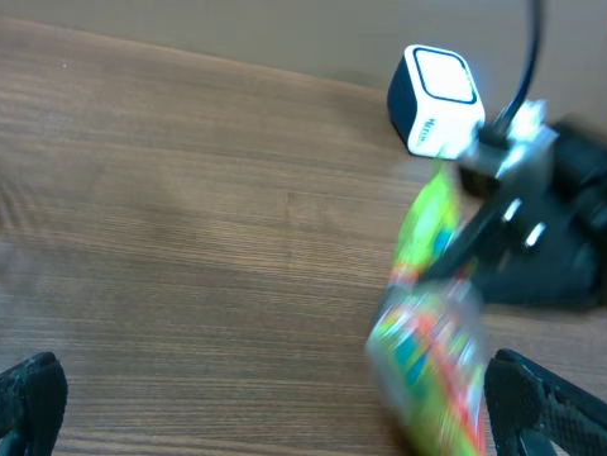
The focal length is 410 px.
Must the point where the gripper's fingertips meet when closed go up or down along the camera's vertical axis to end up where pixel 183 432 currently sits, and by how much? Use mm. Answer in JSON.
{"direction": "down", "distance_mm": 74}

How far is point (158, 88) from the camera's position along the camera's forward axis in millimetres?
467

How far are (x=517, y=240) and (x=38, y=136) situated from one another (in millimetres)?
384

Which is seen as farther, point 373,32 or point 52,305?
point 373,32

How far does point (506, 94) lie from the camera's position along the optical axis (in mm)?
647

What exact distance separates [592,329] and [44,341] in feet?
1.338

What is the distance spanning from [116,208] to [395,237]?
238 mm

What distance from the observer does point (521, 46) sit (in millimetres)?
596

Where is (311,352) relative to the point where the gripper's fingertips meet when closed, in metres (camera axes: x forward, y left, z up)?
(0.172, -0.012, -0.047)

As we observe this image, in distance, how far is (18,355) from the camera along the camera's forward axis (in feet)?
0.708

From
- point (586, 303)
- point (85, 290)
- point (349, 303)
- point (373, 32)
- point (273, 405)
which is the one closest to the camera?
point (586, 303)

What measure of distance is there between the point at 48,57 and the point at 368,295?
17.66 inches

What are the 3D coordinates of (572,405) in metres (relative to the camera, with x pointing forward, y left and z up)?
(0.072, -0.046, -0.030)

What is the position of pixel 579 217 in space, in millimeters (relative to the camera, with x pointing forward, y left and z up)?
(185, -120, 5)

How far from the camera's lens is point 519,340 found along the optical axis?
0.322 metres

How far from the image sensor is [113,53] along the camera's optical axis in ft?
1.647

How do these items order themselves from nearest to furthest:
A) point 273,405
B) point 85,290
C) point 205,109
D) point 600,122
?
point 273,405 → point 85,290 → point 205,109 → point 600,122

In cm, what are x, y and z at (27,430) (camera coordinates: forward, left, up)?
(7.7, 5.5, -4.0)

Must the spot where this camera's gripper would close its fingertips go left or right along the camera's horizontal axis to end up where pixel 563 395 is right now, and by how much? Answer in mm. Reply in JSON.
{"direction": "right", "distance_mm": 53}

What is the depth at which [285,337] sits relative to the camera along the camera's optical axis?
0.887 feet

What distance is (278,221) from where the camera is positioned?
1.155ft

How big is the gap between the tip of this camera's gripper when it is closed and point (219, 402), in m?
0.153

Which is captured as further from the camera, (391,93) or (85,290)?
(391,93)

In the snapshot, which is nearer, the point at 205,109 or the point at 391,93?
the point at 205,109

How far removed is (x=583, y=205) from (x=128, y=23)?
0.559m

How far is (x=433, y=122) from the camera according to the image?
46.8cm

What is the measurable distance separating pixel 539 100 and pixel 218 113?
0.510 metres
